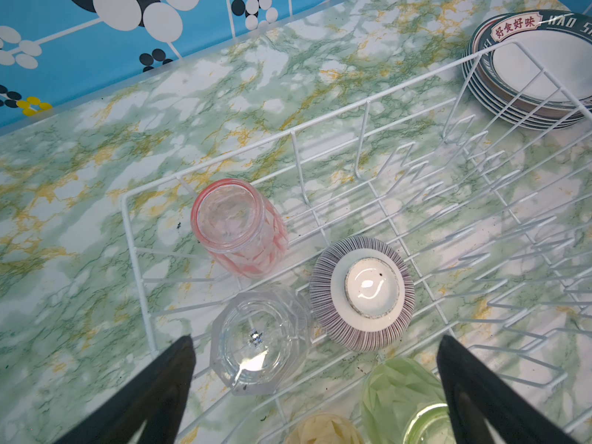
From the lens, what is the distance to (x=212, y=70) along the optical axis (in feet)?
1.357

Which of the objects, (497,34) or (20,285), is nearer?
(20,285)

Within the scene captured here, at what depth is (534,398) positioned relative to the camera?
259 mm

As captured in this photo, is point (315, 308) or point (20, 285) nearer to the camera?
point (315, 308)

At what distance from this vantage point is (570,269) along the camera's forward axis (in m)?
0.290

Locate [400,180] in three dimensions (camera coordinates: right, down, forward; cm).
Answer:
(14.7, -5.6, 33.5)

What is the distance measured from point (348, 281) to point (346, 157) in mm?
192

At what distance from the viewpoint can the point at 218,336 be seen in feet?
0.633

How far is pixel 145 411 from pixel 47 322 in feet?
1.135

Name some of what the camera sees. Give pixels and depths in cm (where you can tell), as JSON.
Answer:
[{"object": "purple-striped bowl", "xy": [362, 295], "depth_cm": 22.1}, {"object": "clear tumbler", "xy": [261, 343]}]

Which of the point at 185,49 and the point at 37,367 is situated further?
the point at 185,49

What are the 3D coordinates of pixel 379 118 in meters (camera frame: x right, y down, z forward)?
(0.130, -0.151, 0.370)

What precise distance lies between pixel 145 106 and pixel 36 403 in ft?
1.194

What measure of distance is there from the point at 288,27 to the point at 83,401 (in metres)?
0.564

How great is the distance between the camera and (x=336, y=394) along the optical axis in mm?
276

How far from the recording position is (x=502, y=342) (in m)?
0.276

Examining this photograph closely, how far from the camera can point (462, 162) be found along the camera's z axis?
0.341 metres

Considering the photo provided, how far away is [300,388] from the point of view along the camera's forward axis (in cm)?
28.1
